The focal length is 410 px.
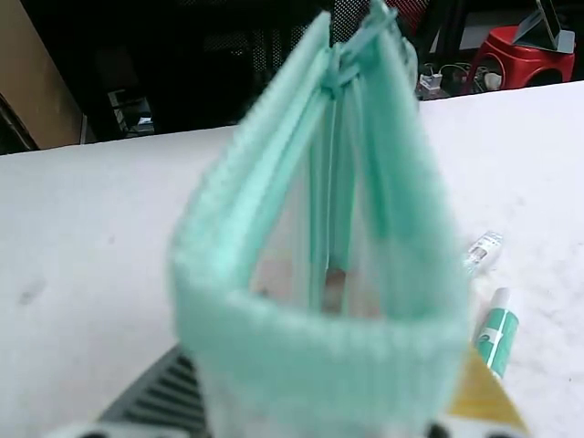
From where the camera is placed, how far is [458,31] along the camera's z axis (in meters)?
1.87

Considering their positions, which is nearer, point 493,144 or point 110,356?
point 110,356

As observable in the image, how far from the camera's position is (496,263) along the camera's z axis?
0.32 m

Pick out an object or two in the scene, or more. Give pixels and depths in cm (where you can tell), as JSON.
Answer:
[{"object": "pouch", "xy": [319, 274]}, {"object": "green-labelled pen", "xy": [497, 327], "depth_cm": 26.3}, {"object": "red stool", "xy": [525, 60], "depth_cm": 157.2}]

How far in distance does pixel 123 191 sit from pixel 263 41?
0.940 ft

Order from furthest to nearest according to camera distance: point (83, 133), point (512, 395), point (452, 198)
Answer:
point (83, 133)
point (452, 198)
point (512, 395)

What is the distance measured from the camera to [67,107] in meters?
1.28

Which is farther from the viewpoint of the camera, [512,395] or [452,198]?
[452,198]

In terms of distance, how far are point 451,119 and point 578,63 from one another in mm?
1678

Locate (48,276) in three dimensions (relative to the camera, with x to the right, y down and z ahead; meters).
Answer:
(-0.189, 0.043, 0.320)

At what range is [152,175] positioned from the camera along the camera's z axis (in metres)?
0.41

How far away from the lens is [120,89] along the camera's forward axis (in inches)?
64.38

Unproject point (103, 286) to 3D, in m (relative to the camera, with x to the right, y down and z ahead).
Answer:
(-0.143, 0.050, 0.313)

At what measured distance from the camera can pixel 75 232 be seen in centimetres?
35.5

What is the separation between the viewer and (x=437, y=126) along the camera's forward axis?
1.567 ft

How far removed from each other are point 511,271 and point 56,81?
53.56 inches

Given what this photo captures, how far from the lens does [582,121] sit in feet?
1.58

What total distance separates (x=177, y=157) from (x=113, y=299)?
183 millimetres
